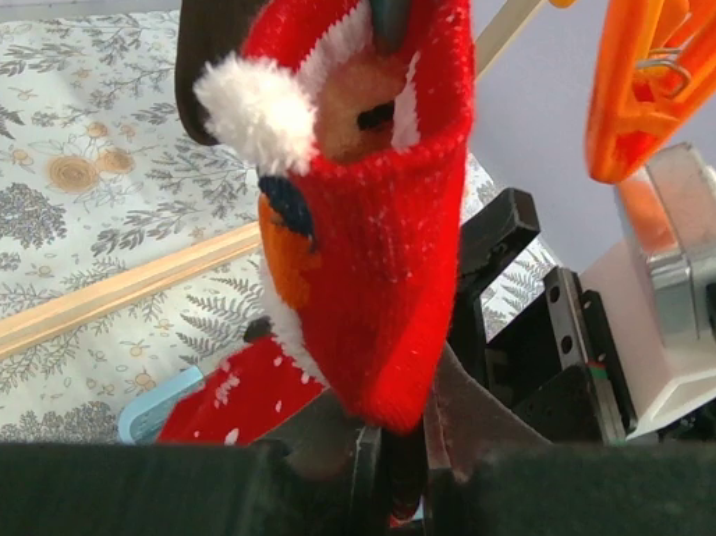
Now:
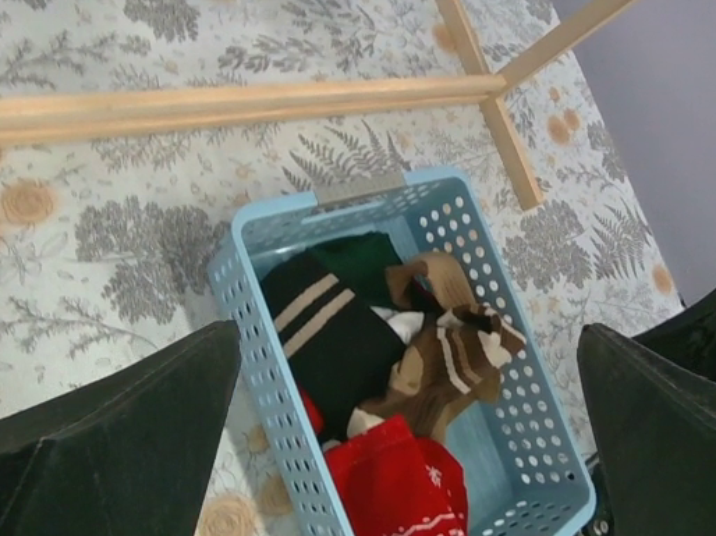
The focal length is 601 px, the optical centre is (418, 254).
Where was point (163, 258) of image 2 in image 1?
hidden
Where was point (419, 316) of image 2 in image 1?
hidden
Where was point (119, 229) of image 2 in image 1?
hidden
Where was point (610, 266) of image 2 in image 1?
hidden
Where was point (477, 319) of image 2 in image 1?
hidden
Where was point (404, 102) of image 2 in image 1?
hidden
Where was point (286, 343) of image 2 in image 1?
hidden
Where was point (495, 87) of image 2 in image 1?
hidden
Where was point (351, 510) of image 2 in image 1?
out of view
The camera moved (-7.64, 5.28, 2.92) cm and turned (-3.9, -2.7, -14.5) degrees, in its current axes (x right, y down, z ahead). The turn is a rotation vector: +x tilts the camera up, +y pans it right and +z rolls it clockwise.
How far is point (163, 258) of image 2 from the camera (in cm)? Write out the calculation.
Same point in image 1: hidden, so can't triangulate
Estimated depth ≈ 40.9 cm
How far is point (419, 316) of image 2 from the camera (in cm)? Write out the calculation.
Same point in image 1: hidden, so can't triangulate
Estimated depth ≈ 44.9 cm
